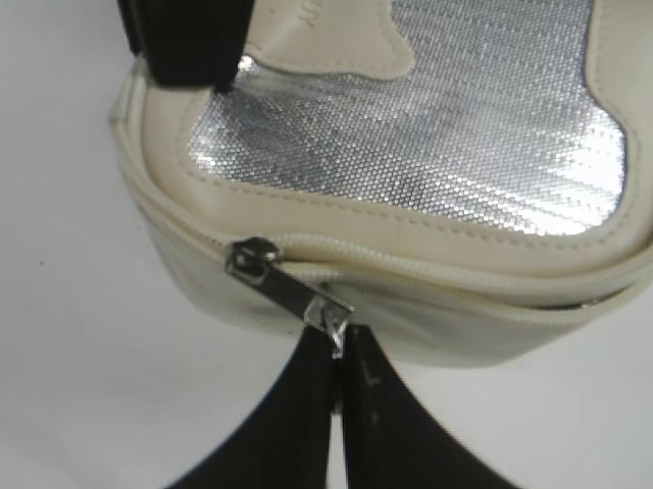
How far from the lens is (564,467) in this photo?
22.5cm

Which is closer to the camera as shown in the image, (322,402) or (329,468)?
(322,402)

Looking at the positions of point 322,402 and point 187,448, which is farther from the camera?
point 187,448

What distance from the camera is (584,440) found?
0.749 feet

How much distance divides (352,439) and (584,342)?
0.191m

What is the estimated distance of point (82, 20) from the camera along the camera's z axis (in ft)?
0.955

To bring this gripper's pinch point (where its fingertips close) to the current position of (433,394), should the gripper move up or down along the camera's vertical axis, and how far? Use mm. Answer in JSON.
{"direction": "down", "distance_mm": 42}

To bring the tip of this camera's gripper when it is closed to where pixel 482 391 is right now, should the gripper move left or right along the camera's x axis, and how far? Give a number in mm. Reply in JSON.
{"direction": "right", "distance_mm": 69}

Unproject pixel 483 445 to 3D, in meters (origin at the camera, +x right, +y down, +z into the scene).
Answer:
(0.070, 0.098, 0.226)

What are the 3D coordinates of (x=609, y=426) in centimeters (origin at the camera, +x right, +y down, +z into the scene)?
(12.9, 9.1, 23.1)

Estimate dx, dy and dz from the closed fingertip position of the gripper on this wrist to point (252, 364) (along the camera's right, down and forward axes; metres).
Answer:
(-0.037, 0.028, 0.114)

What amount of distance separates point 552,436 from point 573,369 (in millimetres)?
33

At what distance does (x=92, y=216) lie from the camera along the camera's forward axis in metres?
0.255

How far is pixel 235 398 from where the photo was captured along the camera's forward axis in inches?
9.04

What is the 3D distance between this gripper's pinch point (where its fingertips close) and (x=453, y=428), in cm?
13.4

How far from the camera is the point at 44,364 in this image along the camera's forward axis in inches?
9.14

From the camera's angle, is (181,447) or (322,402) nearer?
(322,402)

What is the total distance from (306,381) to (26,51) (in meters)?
0.284

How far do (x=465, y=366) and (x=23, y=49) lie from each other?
291 mm

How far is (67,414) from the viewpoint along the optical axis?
0.740ft

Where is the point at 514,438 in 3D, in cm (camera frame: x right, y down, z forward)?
(8.5, 9.5, 22.8)

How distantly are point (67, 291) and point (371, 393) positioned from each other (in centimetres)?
20.4

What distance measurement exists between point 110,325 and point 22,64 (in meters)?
0.158

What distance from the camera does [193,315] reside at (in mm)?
241

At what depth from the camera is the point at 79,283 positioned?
0.244 metres
